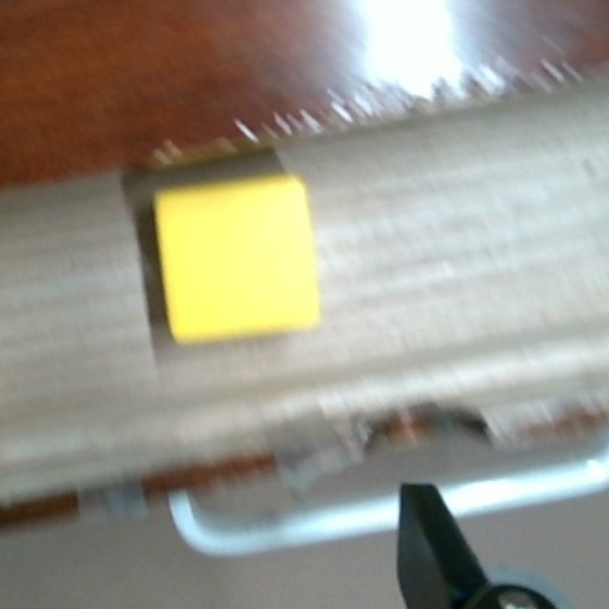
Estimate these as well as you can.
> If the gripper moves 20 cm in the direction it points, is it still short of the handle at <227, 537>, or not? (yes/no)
No.
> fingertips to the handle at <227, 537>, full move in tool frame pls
Right 0.6 cm, down 5.7 cm and forward 8.6 cm.
